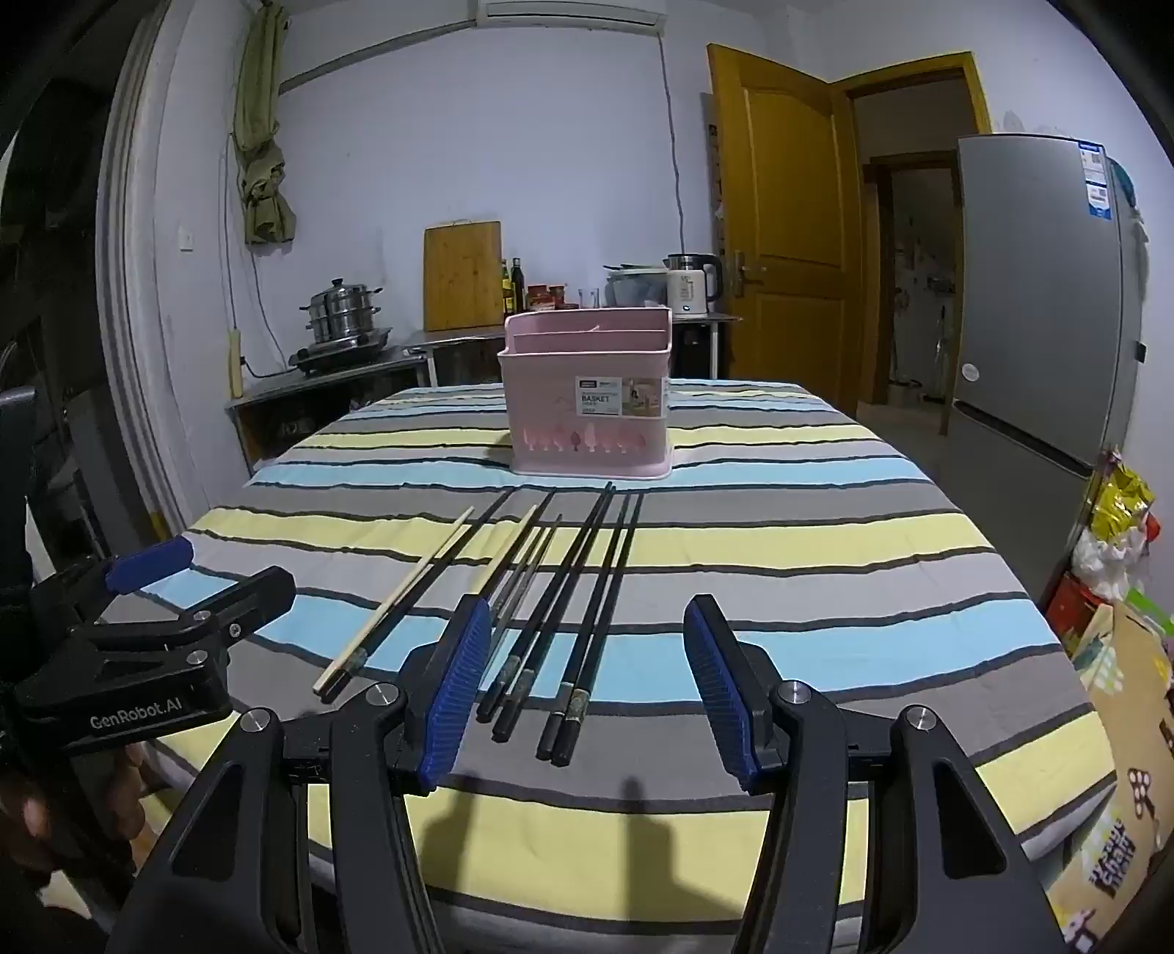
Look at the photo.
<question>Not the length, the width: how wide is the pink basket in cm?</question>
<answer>I'd estimate 13.9 centimetres.</answer>
